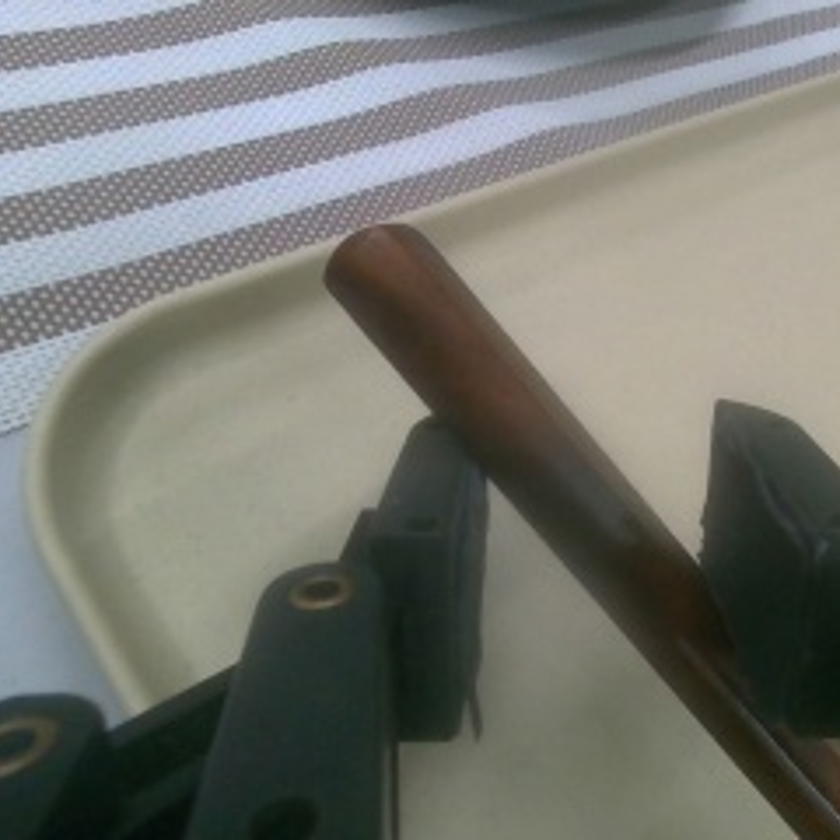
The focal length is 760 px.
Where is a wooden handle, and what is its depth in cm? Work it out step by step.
Position in the image: (418, 313)
Edge pixels: (575, 569), (647, 508)
Apparent size = sqrt((647 - 575)^2 + (569 - 508)^2) = 94 px
Actual size ≈ 1.1 cm
Distance from the camera = focal length * actual size / apparent size = 760 * 1.1 / 94 = 8.9 cm
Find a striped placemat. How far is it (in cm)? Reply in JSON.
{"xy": [57, 155], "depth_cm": 15.2}
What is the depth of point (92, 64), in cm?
16.7
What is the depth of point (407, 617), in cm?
7.3
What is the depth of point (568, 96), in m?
0.213
